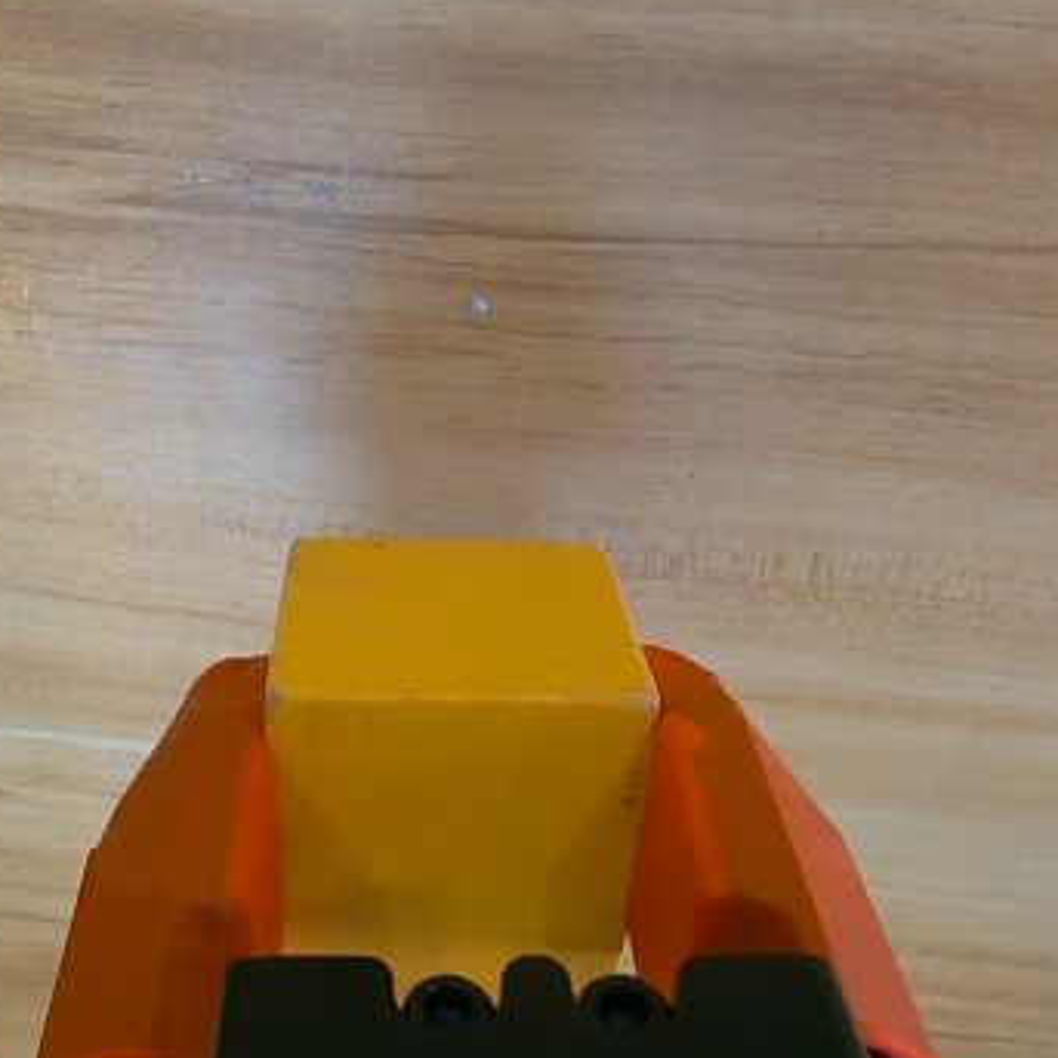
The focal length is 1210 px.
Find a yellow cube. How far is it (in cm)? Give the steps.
Pixel: (464, 701)
Edges: (276, 766), (646, 766)
Span in pixels = 646 - 276 = 370 px
True span: about 3.8 cm
Depth = focal length * true span / span in pixels = 1210 * 3.8 / 370 = 12.4 cm
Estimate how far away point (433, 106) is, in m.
0.173
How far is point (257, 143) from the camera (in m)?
0.176
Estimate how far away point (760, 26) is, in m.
0.166
